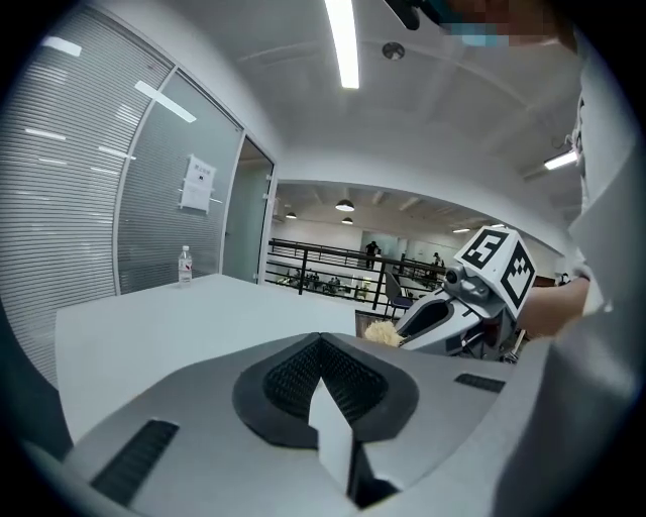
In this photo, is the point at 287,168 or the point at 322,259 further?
the point at 322,259

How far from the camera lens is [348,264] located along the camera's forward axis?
9.745 ft

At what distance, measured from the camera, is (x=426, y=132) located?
177.2cm

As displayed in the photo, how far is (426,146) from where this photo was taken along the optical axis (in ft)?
5.98

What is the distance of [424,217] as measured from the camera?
146.21 inches

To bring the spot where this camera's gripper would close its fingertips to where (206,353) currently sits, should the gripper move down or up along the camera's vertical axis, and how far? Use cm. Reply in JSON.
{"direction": "down", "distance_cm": 19.4}

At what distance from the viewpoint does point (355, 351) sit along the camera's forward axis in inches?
3.10

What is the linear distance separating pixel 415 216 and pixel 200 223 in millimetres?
4664

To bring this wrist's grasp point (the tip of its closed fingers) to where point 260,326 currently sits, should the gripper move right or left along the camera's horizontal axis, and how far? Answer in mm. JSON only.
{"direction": "left", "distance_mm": 211}

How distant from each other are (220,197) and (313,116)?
7.360 feet

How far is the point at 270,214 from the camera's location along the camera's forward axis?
7.834 ft

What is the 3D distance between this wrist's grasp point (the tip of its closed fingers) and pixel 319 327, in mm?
481

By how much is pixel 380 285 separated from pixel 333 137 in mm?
2511

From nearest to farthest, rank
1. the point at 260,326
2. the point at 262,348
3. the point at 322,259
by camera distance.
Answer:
the point at 262,348 → the point at 260,326 → the point at 322,259

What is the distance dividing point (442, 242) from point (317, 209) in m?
3.73

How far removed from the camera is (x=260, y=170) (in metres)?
2.13

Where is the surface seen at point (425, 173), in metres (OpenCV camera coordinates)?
(1.646, -1.321, 1.895)

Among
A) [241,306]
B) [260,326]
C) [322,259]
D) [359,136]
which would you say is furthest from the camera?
[322,259]

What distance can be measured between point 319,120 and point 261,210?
1.89 metres

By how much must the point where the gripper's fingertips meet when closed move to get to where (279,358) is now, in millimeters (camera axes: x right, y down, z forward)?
(-29, 1, -38)

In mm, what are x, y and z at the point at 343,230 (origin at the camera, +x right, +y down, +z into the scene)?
(669, -753, 4078)

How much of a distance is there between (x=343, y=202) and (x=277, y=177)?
184.3 centimetres

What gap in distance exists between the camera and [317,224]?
415.8 centimetres

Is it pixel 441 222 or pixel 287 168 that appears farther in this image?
pixel 441 222

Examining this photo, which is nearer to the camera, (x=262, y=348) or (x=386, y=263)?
(x=262, y=348)

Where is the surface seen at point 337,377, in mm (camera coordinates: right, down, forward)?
(12, 78, 85)

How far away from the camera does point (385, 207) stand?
3.90 m
